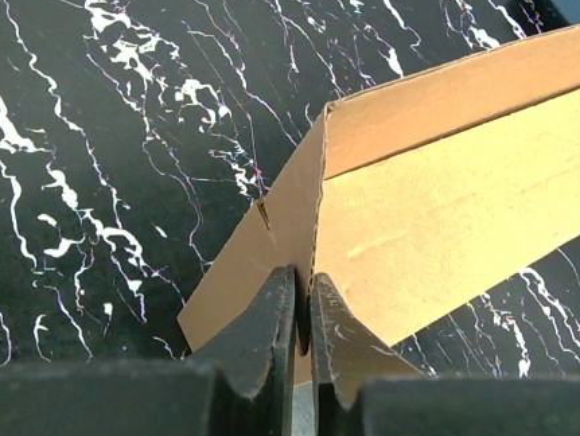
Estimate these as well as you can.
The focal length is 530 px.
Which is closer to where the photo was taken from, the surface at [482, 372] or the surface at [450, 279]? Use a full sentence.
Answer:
In the depth comparison of the surface at [482, 372] and the surface at [450, 279], the closer one is the surface at [450, 279].
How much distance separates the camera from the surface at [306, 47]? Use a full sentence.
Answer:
Measured from the camera, the surface at [306, 47] is 44.8cm away.
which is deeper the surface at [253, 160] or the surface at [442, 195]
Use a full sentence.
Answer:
As for the surface at [253, 160] and the surface at [442, 195], the farther away is the surface at [253, 160].
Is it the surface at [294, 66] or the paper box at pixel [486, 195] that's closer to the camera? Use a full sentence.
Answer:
The nearer to the camera, of the surface at [294, 66] and the paper box at pixel [486, 195], is the paper box at pixel [486, 195].
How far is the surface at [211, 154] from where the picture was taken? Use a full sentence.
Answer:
The surface at [211, 154] has a depth from the camera of 38.4cm.
